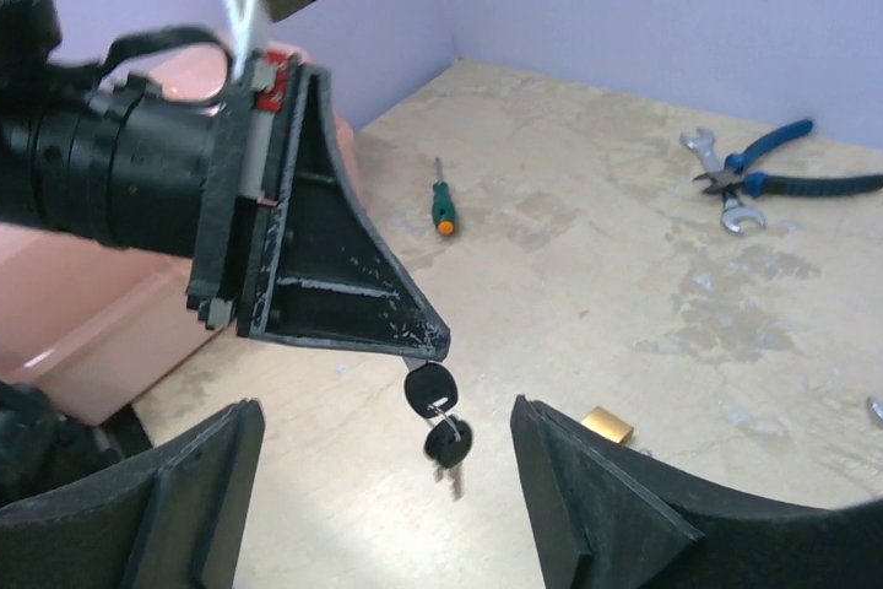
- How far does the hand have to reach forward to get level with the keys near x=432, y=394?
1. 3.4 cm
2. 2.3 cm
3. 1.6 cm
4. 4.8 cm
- 4
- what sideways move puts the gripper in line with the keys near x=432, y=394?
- 1.8 cm to the right
